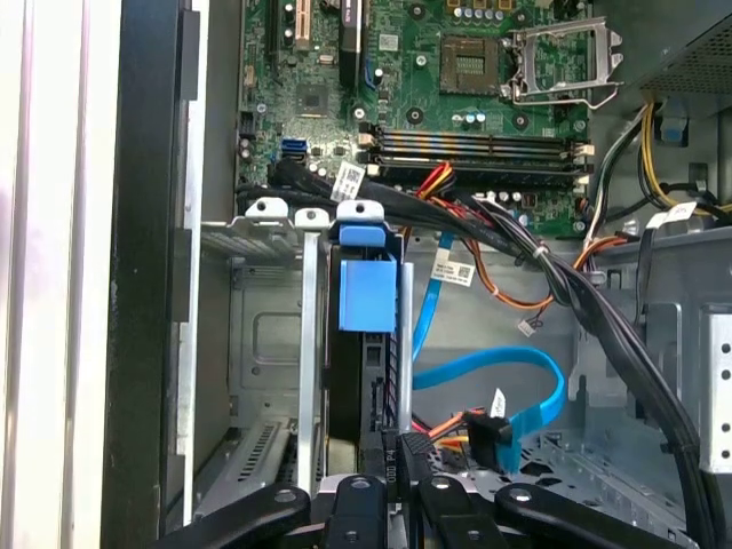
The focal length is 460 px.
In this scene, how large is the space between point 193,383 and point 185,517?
0.04m

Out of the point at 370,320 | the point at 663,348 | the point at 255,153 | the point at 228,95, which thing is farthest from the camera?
the point at 255,153

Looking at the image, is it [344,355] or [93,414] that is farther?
[93,414]

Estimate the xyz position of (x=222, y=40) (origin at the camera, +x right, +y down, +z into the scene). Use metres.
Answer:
(-0.081, -0.137, 0.258)

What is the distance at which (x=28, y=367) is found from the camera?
0.31 metres

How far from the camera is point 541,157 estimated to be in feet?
1.02

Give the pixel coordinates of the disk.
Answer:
(370, 300)

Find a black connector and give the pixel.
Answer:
(395, 444)

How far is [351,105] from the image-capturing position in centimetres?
31.3

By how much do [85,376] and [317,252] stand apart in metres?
0.24

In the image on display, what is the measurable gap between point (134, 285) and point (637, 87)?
12.60 inches

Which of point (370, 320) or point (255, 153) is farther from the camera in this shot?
point (255, 153)

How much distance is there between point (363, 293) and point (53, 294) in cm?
26.2

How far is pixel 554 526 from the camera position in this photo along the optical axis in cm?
9.8

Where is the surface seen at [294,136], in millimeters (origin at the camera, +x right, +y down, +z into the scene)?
(-47, -97, 309)

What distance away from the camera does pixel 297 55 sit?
0.31m

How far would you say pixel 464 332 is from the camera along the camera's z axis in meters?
0.33

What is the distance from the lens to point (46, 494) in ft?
1.02

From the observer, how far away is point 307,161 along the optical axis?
1.013 ft
